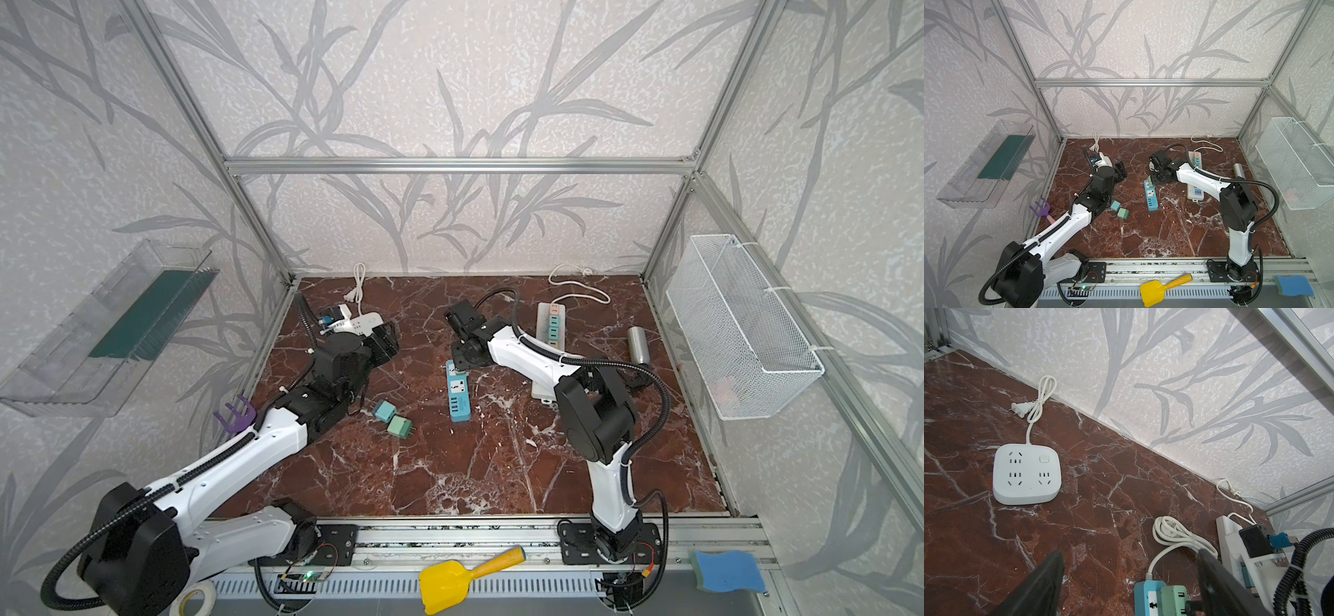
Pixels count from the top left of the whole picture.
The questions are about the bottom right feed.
measured depth of the square white socket block at [1026, 473] - 0.29 metres
the surface at [1214, 592]/the surface at [1030, 480] closer to camera - The surface at [1214, 592]
the surface at [1227, 542] distance to camera - 0.45 metres
